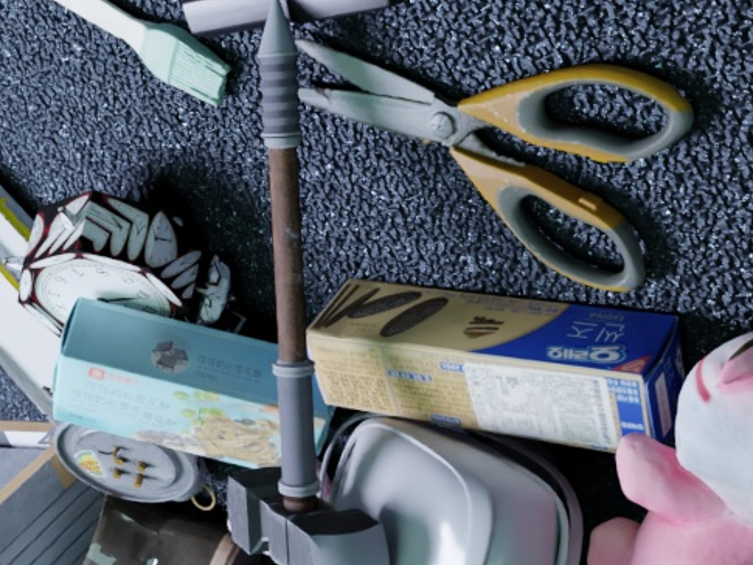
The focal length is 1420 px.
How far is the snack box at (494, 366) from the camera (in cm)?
79.2
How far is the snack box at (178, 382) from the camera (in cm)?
90.4
